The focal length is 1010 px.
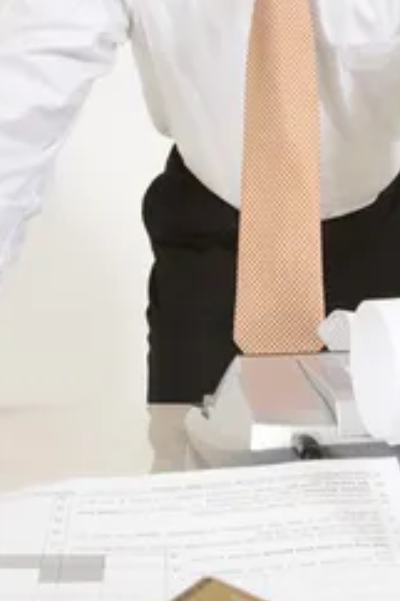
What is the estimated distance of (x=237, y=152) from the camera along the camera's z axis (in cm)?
137

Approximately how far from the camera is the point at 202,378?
4.71 feet

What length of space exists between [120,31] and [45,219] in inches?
41.6

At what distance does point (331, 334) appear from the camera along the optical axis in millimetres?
879

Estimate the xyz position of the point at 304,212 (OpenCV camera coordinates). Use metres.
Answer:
(0.11, -0.09, 1.06)

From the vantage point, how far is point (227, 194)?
1.45 m

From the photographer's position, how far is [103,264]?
231 centimetres

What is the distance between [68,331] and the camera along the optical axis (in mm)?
2307

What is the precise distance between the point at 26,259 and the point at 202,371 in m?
0.91

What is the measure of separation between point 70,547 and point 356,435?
8.2 inches

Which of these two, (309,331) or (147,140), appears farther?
(147,140)

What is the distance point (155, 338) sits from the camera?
5.06 feet

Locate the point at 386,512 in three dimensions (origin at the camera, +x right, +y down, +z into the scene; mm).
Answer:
(111, 124, 613)

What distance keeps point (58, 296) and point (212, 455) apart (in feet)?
5.15

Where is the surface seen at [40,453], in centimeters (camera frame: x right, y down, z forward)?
(-13, 12, 89)

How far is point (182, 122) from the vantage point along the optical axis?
1.38 m

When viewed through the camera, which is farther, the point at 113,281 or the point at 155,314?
the point at 113,281

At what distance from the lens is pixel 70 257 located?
2279 millimetres

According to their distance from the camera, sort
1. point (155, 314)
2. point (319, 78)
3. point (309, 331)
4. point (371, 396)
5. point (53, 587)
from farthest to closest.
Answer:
point (155, 314)
point (319, 78)
point (309, 331)
point (371, 396)
point (53, 587)

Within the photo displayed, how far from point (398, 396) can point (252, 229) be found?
0.44 metres

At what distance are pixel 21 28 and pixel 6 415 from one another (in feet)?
1.43

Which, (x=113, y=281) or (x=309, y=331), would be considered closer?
(x=309, y=331)

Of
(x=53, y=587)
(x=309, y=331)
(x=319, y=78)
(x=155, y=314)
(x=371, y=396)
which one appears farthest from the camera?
(x=155, y=314)
